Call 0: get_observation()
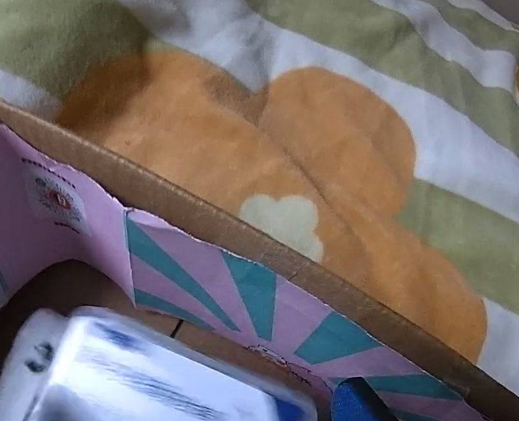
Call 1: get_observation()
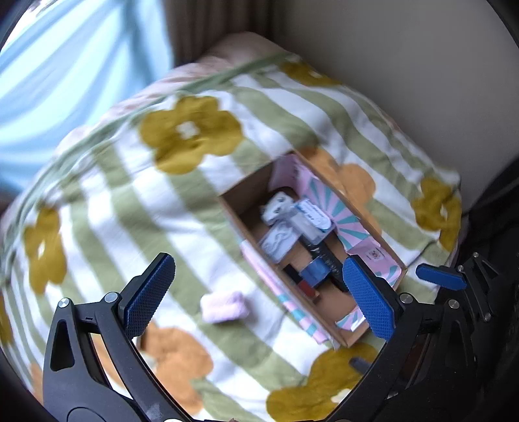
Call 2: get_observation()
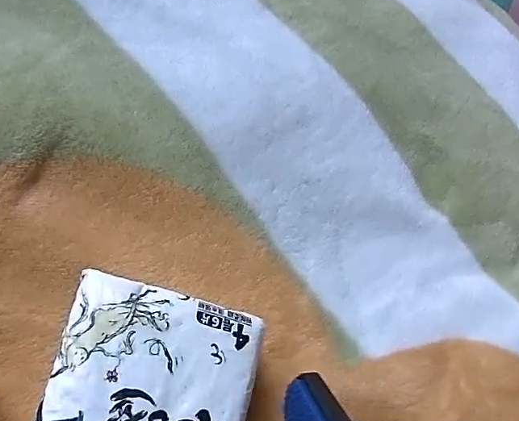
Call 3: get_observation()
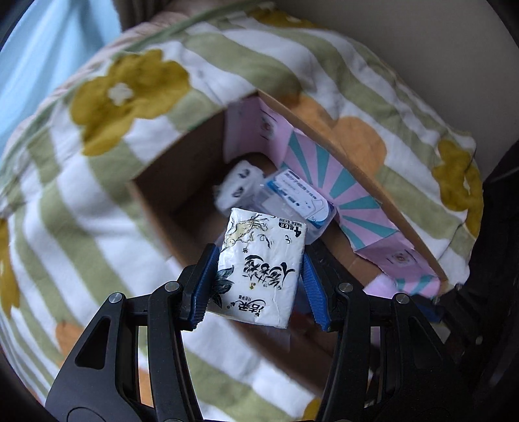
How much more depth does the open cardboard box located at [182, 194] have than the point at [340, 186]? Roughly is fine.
~3 cm.

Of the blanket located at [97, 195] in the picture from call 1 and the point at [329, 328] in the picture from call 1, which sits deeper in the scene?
The blanket located at [97, 195] in the picture from call 1.

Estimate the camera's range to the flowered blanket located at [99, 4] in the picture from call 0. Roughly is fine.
~20 cm.

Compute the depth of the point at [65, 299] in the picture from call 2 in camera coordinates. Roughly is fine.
~12 cm.

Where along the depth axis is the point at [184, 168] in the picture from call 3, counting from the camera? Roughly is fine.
~21 cm.

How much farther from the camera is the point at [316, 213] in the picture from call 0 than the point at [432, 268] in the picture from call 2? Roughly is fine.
5 cm.

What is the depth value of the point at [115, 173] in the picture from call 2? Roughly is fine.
~14 cm.

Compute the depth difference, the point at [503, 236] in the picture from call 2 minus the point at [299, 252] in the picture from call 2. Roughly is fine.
~3 cm.

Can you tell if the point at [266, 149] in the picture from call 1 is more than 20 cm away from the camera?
Yes.

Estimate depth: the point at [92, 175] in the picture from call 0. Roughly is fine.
~11 cm.

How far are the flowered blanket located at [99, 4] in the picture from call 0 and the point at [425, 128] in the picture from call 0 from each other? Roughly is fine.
~23 cm.

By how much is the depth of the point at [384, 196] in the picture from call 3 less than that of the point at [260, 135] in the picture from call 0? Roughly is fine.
7 cm.

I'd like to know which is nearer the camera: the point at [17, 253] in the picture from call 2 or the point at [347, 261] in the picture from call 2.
The point at [17, 253] in the picture from call 2.

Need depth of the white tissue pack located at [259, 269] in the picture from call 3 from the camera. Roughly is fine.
~10 cm.

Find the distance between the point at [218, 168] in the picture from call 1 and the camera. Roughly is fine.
~41 cm.

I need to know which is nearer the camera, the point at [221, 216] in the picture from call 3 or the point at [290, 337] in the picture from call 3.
The point at [290, 337] in the picture from call 3.

